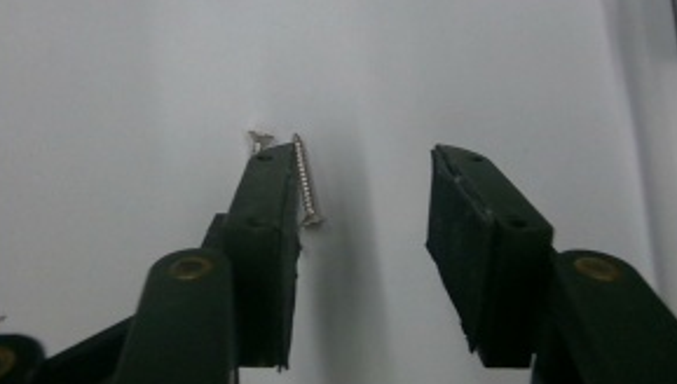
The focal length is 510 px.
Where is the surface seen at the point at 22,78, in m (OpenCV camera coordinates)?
(-0.086, -0.031, 0.134)

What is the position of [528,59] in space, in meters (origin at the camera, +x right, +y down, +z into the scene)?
(0.053, -0.037, 0.140)

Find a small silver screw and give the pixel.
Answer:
[308, 181]

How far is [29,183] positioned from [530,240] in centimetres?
12.5

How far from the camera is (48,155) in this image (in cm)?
13.3

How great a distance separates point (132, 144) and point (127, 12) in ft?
0.121

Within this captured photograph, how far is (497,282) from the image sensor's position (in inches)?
2.84

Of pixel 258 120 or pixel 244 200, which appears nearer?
pixel 244 200

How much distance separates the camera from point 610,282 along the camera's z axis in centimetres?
6.7

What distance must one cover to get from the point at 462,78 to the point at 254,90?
5.7 cm

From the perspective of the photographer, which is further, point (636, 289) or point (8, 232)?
point (8, 232)

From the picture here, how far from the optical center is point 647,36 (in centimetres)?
14.2

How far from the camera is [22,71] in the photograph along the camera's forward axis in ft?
0.438

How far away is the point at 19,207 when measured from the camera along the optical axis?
0.434ft

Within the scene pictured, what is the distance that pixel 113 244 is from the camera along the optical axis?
133 millimetres

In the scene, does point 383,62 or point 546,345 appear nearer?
point 546,345

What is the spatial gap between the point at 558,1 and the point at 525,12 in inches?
0.40

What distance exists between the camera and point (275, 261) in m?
0.073
